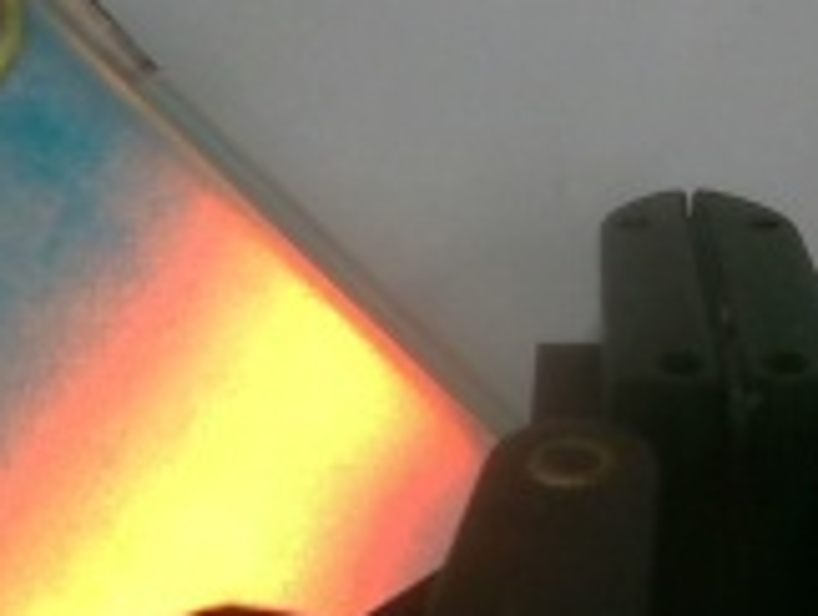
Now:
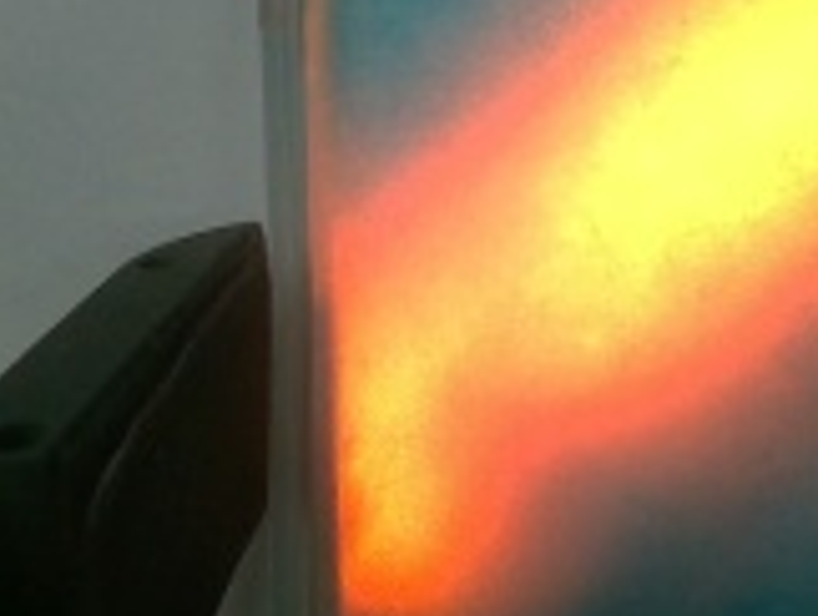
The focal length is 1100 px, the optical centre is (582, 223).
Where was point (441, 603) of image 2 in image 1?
out of view
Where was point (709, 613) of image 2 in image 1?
out of view
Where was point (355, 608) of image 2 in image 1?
out of view
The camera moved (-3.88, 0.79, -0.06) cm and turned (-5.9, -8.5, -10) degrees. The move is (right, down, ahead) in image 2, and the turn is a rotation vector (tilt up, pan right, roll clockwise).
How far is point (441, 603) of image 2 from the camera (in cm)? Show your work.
Match in image 1: out of view, so can't triangulate
Estimated depth ≈ 7.8 cm
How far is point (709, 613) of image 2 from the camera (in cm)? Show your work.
Match in image 1: out of view, so can't triangulate
Estimated depth ≈ 7.8 cm
